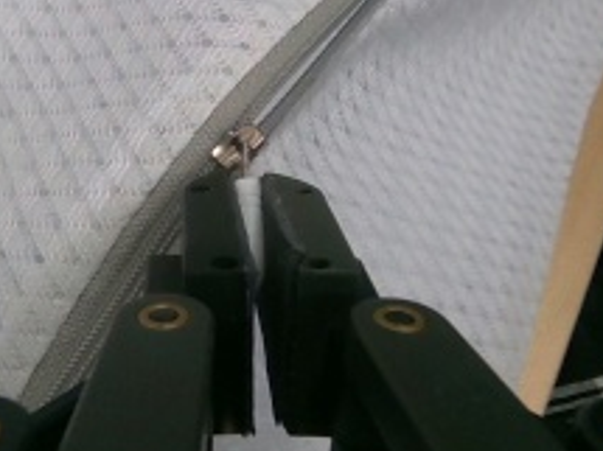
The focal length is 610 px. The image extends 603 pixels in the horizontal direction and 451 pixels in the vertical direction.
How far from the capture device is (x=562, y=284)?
0.699 feet

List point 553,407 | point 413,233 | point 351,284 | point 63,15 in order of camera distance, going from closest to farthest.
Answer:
point 351,284, point 63,15, point 413,233, point 553,407

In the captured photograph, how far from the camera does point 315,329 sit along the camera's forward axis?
0.082 metres

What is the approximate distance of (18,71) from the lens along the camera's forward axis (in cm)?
12.7

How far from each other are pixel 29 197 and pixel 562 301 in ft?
0.554

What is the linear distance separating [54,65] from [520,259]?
0.439 feet

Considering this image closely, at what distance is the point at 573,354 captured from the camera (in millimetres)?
278

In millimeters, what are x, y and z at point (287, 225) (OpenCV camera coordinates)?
(-2, 0, 93)

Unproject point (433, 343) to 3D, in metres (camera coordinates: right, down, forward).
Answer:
(0.015, 0.014, 0.073)

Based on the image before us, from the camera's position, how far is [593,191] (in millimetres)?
244

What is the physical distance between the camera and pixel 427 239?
0.170 m

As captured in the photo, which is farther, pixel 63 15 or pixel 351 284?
pixel 63 15

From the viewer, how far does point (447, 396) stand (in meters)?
0.064

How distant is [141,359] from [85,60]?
0.087m

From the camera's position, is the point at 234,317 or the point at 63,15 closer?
the point at 234,317

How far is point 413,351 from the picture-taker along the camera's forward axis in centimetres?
7.0

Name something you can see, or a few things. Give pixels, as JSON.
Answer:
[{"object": "metal slider", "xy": [236, 149]}]
